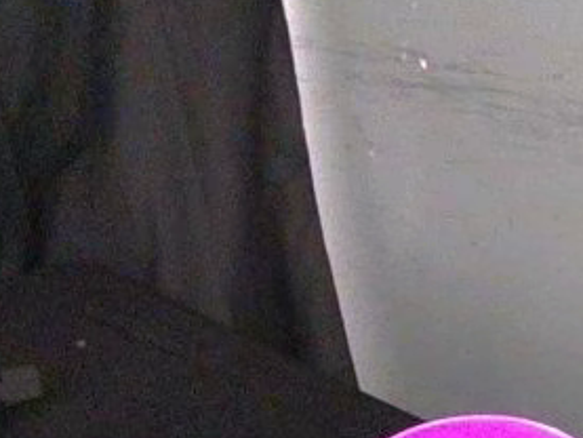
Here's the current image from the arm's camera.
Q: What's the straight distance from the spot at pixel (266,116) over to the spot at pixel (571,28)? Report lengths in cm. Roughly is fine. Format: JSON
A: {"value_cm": 35}
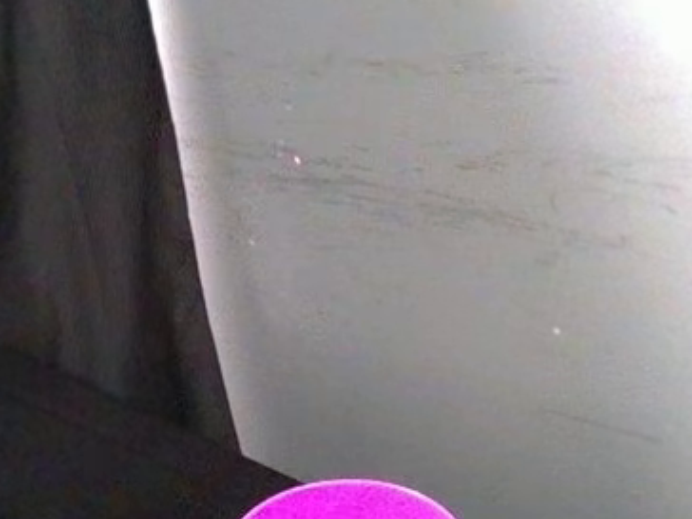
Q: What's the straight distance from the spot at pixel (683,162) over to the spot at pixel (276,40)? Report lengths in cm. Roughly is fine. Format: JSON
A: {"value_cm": 45}
